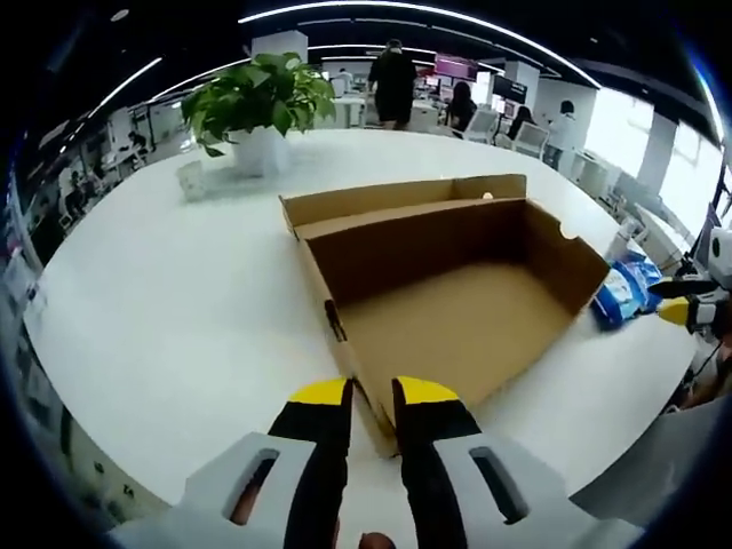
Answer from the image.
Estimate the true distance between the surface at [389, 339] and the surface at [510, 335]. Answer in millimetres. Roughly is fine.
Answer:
127
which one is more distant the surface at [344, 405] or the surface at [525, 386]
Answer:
surface at [525, 386]
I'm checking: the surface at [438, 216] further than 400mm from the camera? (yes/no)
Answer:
No
